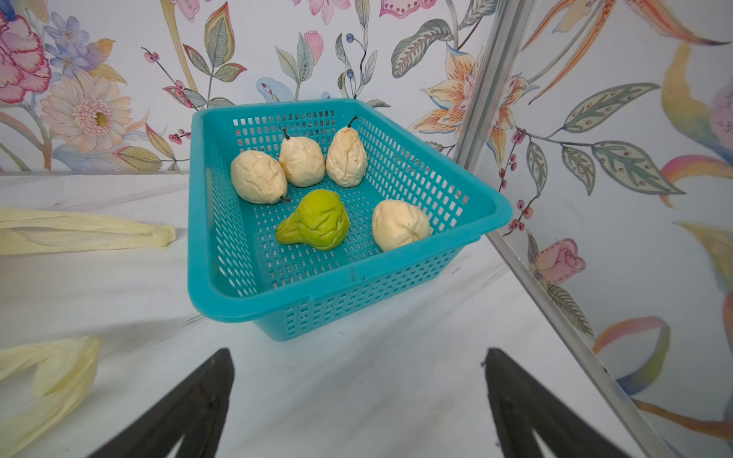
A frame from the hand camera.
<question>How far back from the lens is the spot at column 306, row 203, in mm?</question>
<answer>282mm</answer>
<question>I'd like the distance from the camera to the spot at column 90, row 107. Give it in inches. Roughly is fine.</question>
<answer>16in</answer>
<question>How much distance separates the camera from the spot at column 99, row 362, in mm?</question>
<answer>208mm</answer>
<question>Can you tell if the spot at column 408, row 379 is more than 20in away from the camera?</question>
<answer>no</answer>
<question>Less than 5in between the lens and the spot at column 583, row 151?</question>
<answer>no</answer>
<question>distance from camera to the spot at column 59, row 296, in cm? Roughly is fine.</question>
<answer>25cm</answer>
